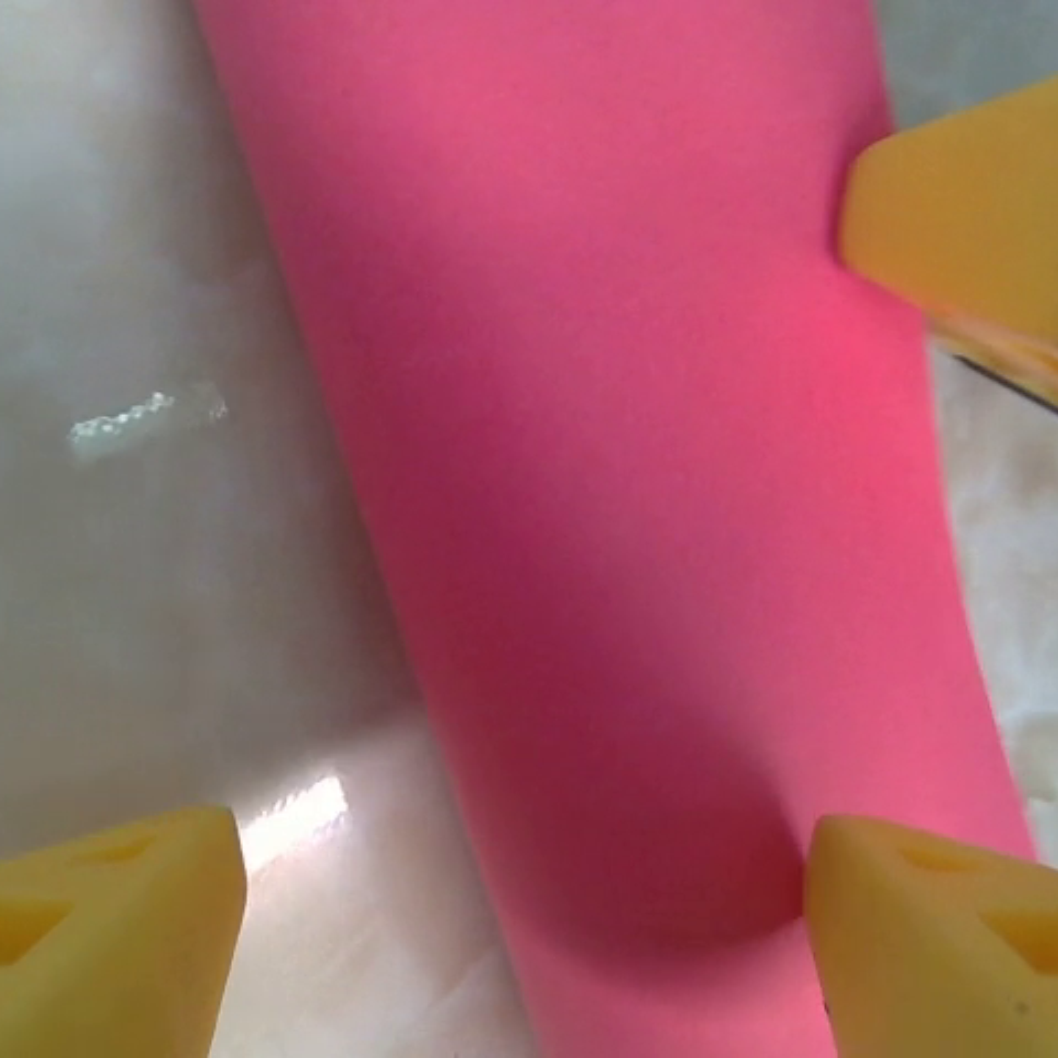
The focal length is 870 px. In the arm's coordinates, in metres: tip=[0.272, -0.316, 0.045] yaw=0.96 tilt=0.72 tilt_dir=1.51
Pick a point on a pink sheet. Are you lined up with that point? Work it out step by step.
Pink sheet: at (638, 441)
Going straight down, the gripper lands at: (480, 824)
Offset right in the image ≈ 0.009 m
Offset up in the image ≈ 0.045 m
Image right, in the arm's axes = (cos(yaw), sin(yaw)) = (cos(0.96), sin(0.96)) = (0.574, 0.819)
Image up, in the arm's axes = (-sin(yaw), cos(yaw)) = (-0.819, 0.574)
Move = offset right × image right + offset up × image up = 0.009 × (0.574, 0.819) + 0.045 × (-0.819, 0.574) = (-0.032, 0.033) m
Goal = tip + move = (0.272, -0.316) + (-0.032, 0.033) = (0.240, -0.283) m
Length of the move = √((-0.032)² + 0.033²) = 0.046 m
Lined up (within 0.02 m)? 0.046 ≥ 0.02, so no
